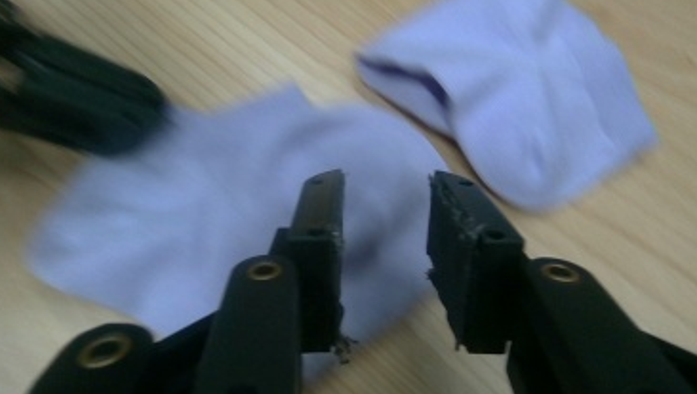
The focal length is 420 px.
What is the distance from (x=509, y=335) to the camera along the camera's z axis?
0.253 ft

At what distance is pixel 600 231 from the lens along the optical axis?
0.145m

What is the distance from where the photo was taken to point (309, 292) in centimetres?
7.5

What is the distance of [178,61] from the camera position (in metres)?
0.164

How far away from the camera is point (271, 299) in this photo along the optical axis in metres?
0.063

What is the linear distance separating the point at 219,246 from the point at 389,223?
0.176 ft

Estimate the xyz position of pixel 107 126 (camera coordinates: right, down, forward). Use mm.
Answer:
(-76, -22, 129)

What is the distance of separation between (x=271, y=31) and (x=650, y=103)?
16.1 cm

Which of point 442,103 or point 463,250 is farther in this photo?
point 442,103

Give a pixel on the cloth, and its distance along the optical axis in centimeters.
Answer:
(179, 225), 13.1 centimeters

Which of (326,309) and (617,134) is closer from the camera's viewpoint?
(326,309)

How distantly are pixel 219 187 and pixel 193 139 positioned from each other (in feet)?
0.066

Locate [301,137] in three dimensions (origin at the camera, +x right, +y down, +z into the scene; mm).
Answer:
(-16, -20, 141)

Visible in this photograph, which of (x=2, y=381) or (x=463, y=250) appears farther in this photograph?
(x=2, y=381)

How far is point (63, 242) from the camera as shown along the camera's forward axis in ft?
0.417

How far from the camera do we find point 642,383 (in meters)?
0.048

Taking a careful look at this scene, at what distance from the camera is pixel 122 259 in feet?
0.404

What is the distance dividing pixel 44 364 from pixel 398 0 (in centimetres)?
18.8
